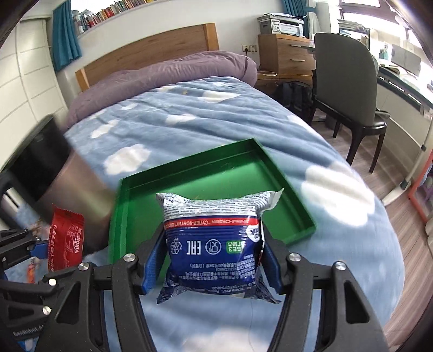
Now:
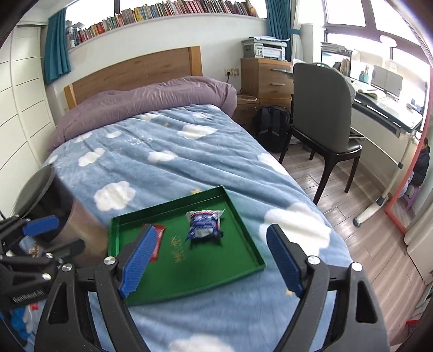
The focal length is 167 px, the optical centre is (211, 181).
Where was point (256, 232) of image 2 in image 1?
[299, 190]
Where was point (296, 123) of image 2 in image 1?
[320, 95]
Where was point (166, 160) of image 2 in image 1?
[186, 120]
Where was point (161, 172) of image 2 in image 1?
[180, 131]
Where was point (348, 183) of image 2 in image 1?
[373, 163]
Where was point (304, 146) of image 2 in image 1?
[327, 123]
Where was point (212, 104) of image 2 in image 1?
[232, 76]
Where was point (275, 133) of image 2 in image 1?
[297, 109]
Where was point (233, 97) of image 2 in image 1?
[253, 70]
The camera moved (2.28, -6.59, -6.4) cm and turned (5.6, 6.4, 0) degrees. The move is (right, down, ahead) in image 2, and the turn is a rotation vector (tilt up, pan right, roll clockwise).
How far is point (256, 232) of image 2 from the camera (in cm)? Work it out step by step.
Match in image 1: (299, 190)
Lens distortion: too large to triangulate
Depth ~ 33.1 cm
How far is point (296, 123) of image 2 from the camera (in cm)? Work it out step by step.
Match in image 1: (320, 95)
Lens distortion: too large to triangulate
Depth ~ 90.0 cm
